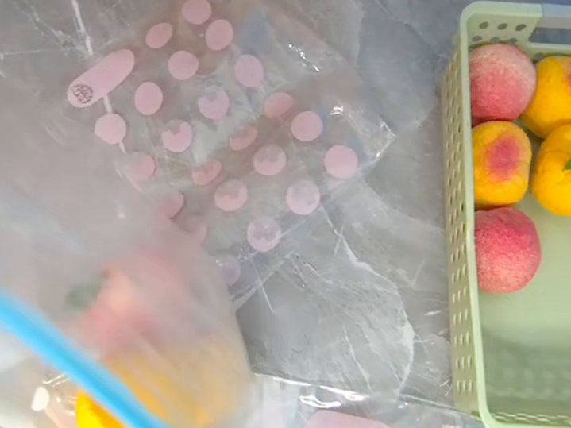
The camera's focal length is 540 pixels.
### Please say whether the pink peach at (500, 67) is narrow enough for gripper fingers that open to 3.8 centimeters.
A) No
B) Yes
A

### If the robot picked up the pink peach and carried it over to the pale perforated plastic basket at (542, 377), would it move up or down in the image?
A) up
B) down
B

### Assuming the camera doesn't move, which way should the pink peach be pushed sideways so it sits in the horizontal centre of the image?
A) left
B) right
A

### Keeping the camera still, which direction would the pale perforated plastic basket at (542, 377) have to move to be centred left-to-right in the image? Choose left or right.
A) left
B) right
A

